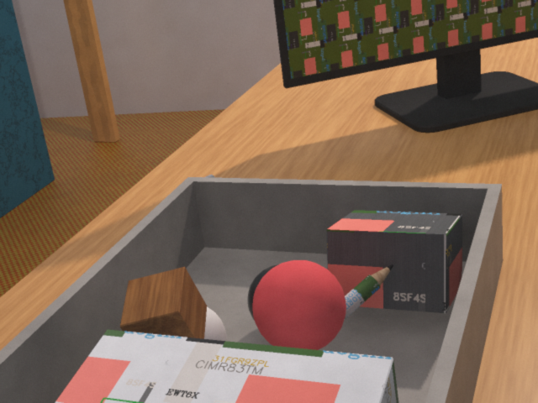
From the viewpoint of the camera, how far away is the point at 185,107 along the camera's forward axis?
3.607m

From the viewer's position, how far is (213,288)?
30.18 inches

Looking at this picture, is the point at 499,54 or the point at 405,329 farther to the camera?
the point at 499,54

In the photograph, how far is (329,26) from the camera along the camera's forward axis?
3.517 feet

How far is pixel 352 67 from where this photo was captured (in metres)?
1.101

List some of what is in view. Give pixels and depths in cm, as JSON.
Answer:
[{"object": "box", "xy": [404, 247], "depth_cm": 64.6}]

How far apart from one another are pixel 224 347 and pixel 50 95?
3.381m

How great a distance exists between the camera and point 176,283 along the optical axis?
22.79 inches

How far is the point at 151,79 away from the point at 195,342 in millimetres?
3142

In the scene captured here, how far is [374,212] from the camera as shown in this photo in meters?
0.726

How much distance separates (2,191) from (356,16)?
76.69 inches

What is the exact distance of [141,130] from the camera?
3437mm

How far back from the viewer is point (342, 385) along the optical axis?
48.5 cm

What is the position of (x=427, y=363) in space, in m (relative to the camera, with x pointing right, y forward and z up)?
(0.117, 0.621, -0.120)

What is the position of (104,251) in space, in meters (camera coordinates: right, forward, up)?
(-0.170, 0.874, -0.052)

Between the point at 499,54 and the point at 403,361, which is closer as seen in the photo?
the point at 403,361

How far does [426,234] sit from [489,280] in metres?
0.067

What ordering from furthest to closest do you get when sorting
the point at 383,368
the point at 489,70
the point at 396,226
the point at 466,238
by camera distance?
the point at 489,70 → the point at 466,238 → the point at 396,226 → the point at 383,368
